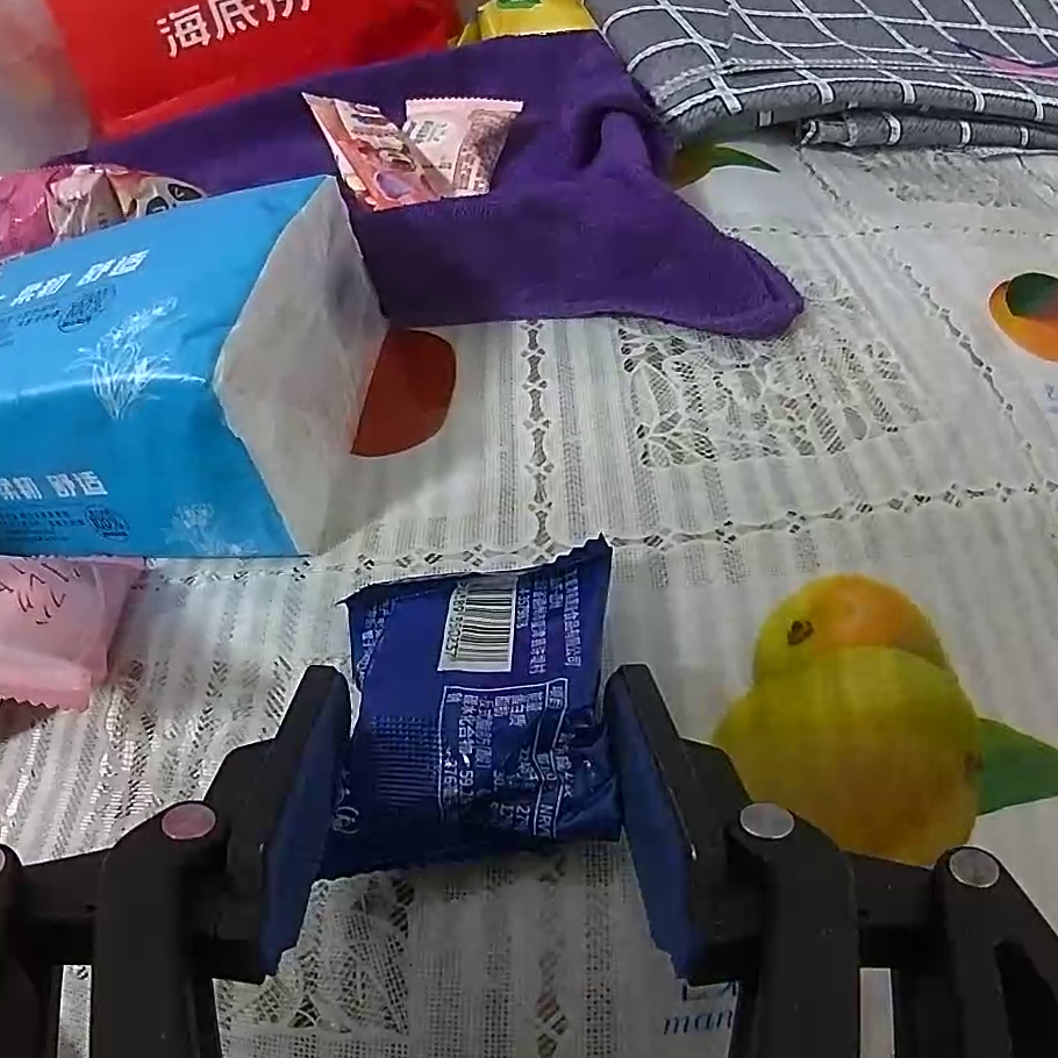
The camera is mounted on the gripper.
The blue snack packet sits 4 in from the camera.
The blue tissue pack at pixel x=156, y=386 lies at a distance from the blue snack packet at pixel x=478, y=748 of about 4 in.
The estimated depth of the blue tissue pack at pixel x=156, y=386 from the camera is 5 in.
